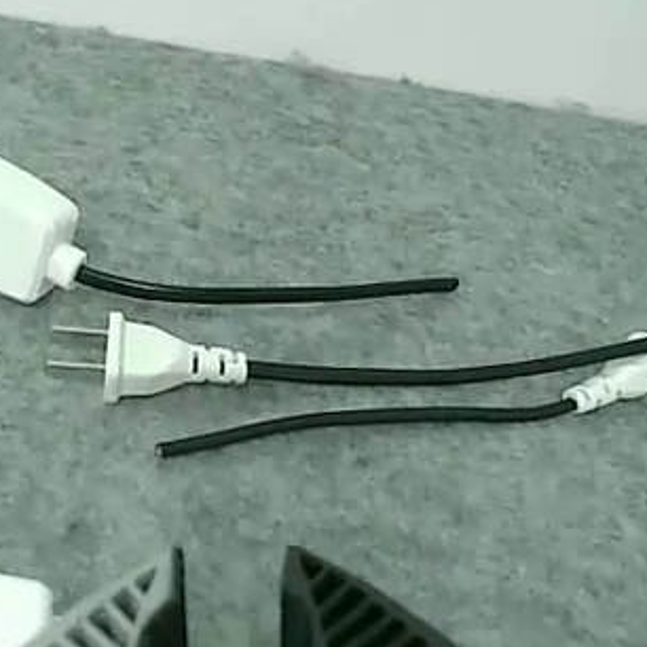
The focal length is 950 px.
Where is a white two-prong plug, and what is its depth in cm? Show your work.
Pixel: (146, 362)
Endpoints: (136, 394), (158, 328)
Size in the image = sqrt((158 - 136)^2 + (394 - 328)^2) = 70 px
Physical size: about 1.9 cm
Distance = focal length * physical size / size in the image = 950 * 1.9 / 70 = 25.8 cm
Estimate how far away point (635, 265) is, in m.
0.353
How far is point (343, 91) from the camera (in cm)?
38.1
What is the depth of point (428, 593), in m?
0.242
